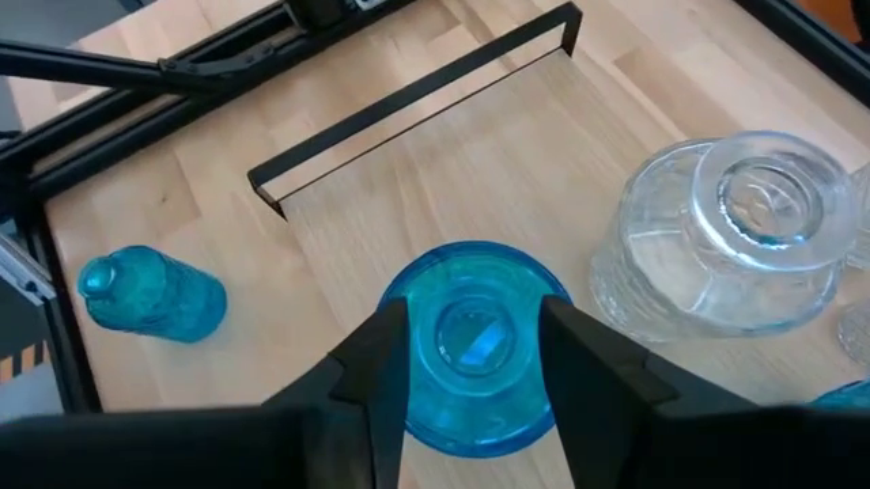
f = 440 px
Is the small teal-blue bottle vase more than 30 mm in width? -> Yep
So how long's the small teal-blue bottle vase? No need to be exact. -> 110 mm
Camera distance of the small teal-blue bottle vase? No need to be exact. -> 308 mm
